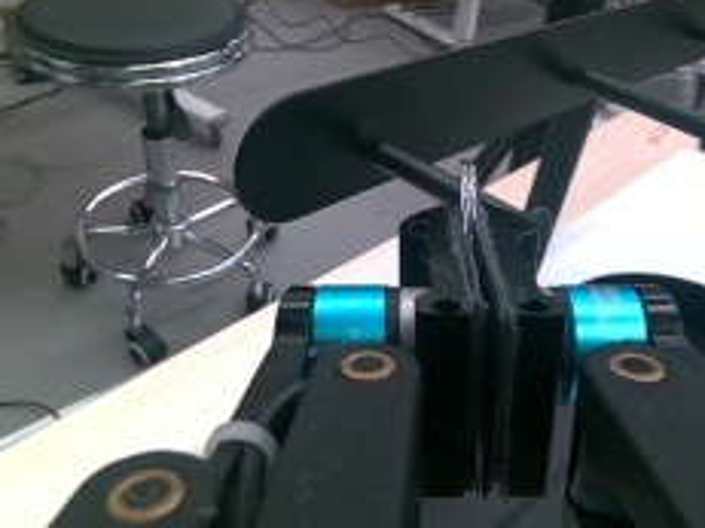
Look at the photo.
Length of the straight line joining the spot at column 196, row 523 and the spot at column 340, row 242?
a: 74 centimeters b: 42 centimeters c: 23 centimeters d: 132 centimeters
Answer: d
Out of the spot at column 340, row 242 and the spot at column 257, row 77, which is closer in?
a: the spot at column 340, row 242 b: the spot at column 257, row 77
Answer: a
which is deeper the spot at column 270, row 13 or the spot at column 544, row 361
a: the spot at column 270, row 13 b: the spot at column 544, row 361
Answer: a
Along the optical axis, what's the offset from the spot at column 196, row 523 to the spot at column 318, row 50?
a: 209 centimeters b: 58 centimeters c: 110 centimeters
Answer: a
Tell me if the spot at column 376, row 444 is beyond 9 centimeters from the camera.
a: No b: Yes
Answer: a
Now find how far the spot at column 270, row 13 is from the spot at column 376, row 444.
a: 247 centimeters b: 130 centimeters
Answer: a
